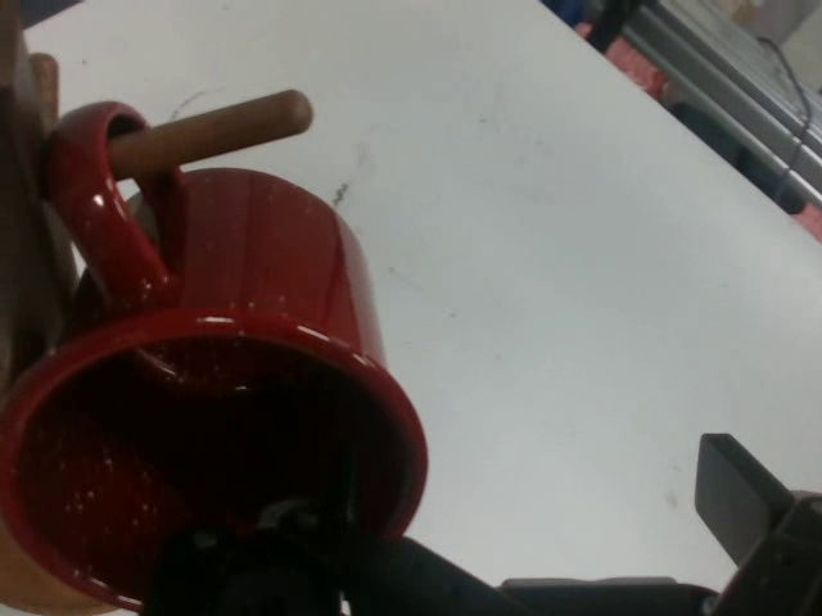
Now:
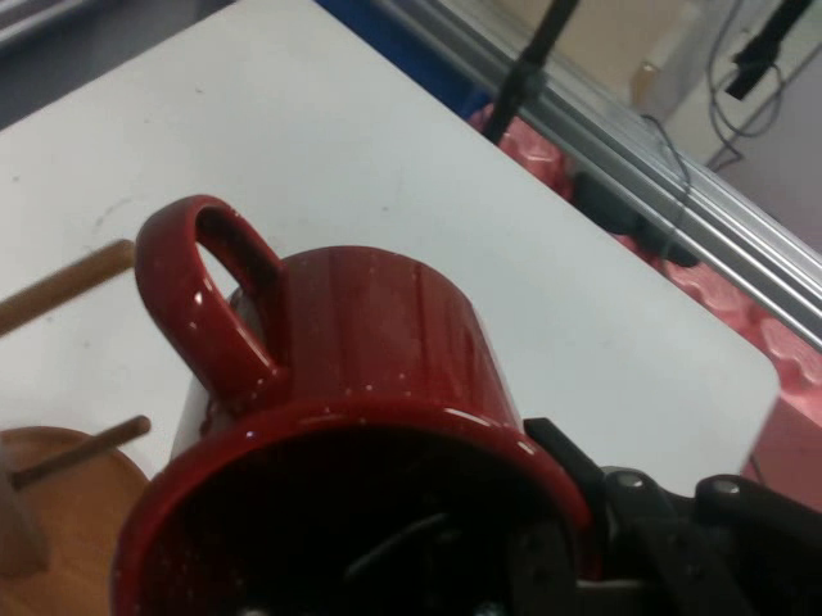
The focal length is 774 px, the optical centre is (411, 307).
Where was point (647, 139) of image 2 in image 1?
[764, 64]
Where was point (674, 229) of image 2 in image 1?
[788, 169]
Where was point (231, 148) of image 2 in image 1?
[316, 43]
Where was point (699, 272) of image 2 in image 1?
[802, 219]
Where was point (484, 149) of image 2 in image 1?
[592, 60]
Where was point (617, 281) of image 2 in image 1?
[736, 216]
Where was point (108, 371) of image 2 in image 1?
hidden
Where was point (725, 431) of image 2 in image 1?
out of view
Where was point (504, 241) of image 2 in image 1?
[612, 164]
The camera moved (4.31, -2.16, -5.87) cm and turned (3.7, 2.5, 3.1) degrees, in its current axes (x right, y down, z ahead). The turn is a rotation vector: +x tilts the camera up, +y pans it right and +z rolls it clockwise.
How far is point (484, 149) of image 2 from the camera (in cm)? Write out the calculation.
Same point in image 1: (592, 60)
Lens distortion: small
Without the rotation = (592, 60) rotated by (-3.7, -2.5, -3.1) degrees = (542, 108)
Disparity in x = 542 - 484 = 58 px
Pixels from centre = 542 - 411 = 131 px
Depth = (focal length · move right - pixels from centre · move ahead) / disparity = (774 · 4.31 - 131 · (-5.87)) / 58 = (3335.94 - (-768.97)) / 58 = 4104.91 / 58 = 70.8 cm
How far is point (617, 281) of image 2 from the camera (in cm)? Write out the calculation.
Same point in image 1: (736, 216)
Lens distortion: small
Without the rotation = (736, 216) rotated by (-3.7, -2.5, -3.1) degrees = (691, 251)
Disparity in x = 691 - 617 = 74 px
Pixels from centre = 691 - 411 = 280 px
Depth = (focal length · move right - pixels from centre · move ahead) / disparity = (774 · 4.31 - 280 · (-5.87)) / 74 = (3335.94 - (-1643.6)) / 74 = 4979.54 / 74 = 67.3 cm
